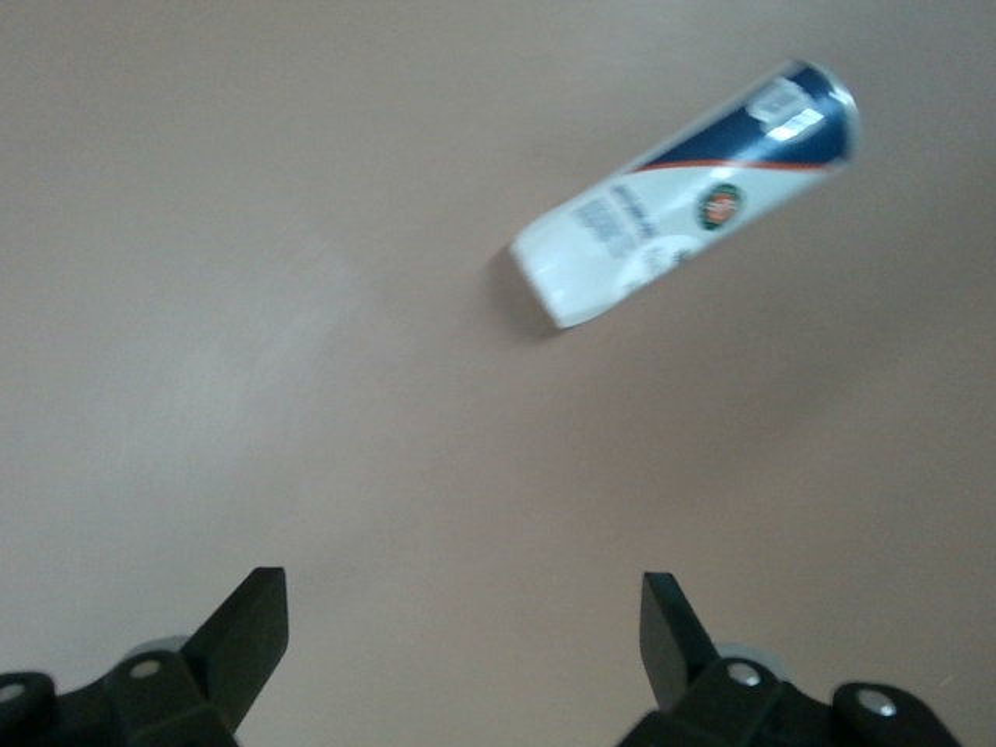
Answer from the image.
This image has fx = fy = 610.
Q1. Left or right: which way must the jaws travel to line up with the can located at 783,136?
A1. right

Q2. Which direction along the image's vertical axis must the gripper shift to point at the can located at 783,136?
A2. up

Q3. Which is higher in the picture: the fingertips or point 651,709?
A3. the fingertips

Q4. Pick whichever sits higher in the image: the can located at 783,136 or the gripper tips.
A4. the can located at 783,136

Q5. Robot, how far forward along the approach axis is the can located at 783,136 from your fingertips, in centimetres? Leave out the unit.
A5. 20.7

